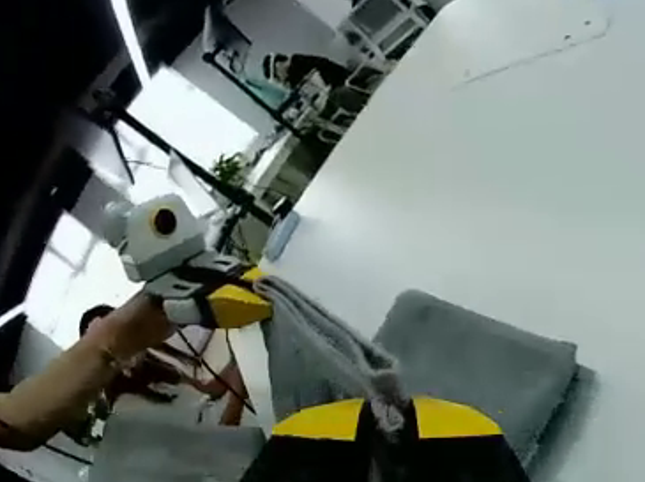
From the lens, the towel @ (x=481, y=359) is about 207 millimeters away.
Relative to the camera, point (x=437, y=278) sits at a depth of 313 millimeters.
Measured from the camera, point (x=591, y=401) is 139 millimeters away.
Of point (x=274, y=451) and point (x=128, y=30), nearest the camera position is point (x=274, y=451).
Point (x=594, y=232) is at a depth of 193 millimeters.
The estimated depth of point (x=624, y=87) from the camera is 218 millimeters.
